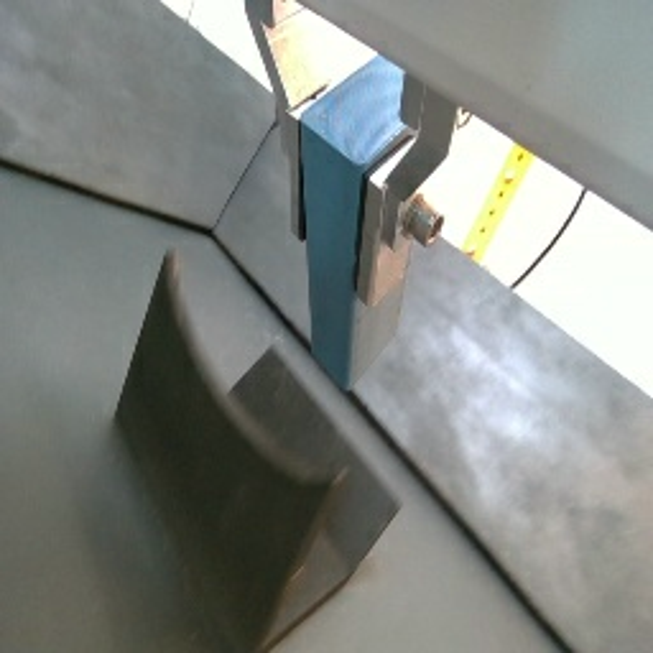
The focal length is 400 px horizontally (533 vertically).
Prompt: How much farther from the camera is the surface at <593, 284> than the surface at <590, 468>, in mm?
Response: How much farther the surface at <593, 284> is than the surface at <590, 468> from the camera: 126 mm.

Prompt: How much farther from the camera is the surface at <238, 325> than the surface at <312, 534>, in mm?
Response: How much farther the surface at <238, 325> is than the surface at <312, 534> from the camera: 240 mm.

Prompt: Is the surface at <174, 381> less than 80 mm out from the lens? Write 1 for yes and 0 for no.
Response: 0

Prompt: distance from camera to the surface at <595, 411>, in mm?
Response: The range from the camera to the surface at <595, 411> is 358 mm.

